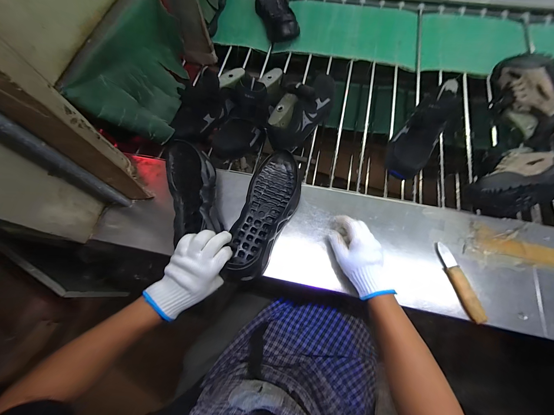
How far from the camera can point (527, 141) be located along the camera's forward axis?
24.62 inches

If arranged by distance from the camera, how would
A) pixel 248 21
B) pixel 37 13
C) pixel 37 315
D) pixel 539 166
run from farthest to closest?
pixel 248 21
pixel 37 315
pixel 539 166
pixel 37 13

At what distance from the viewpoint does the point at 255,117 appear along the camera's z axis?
0.612 metres

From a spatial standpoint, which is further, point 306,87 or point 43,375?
point 306,87

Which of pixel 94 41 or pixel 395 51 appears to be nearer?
pixel 94 41

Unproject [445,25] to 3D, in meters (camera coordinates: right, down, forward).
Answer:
(0.570, -0.615, 0.823)

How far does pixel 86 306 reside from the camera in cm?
78.8

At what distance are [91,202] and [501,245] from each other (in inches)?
35.23

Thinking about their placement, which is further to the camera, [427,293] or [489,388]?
[489,388]

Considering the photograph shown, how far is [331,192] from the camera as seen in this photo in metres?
0.576

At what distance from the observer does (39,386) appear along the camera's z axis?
1.056 feet

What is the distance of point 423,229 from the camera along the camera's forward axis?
54.6cm

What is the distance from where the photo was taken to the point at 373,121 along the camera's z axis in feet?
3.425

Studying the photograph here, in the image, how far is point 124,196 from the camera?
0.552 m

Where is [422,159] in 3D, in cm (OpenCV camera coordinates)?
(35.0, -11.6, 58.4)

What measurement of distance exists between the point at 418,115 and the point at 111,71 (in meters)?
0.701

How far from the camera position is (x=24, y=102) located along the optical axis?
0.312 metres

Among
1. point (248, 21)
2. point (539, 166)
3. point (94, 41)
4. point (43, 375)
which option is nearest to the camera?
point (43, 375)

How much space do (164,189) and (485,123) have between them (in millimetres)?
907

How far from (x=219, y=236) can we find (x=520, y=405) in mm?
1266

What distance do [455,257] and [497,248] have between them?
91 millimetres

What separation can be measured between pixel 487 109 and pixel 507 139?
11.5 cm

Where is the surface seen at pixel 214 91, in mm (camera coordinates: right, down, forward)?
(-155, -289, 605)
